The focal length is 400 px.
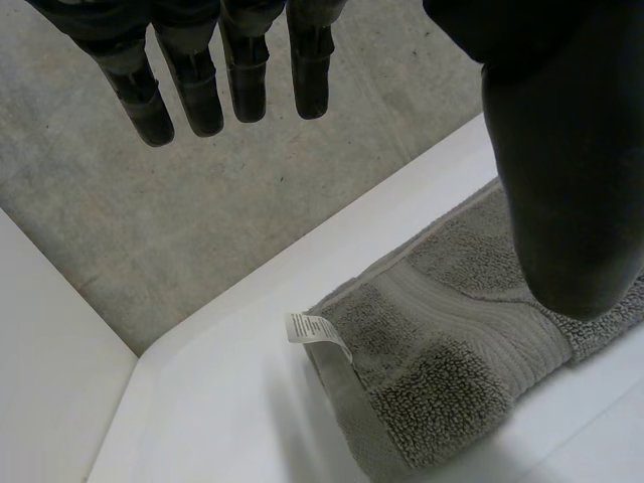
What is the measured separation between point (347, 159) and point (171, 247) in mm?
322

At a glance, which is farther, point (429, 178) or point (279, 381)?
point (429, 178)

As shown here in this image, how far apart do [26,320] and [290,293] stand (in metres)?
0.304

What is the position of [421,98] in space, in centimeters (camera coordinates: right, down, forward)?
(17.0, -25.5, 68.4)

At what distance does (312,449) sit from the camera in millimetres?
254

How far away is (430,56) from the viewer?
0.675m

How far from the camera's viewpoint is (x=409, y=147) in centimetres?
69.5

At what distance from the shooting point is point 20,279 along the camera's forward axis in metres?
0.488

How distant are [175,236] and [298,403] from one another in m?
0.409

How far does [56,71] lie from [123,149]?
12.9 centimetres

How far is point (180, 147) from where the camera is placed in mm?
602

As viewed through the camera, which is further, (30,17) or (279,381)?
(30,17)

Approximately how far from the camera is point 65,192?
0.574 metres

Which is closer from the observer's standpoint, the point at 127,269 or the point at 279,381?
the point at 279,381

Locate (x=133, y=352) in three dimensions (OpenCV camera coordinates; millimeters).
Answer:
(-300, 171, 621)

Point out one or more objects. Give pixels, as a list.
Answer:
- white tag [314, 328]

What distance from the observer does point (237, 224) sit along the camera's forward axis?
25.38 inches

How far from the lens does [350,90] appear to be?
0.651m
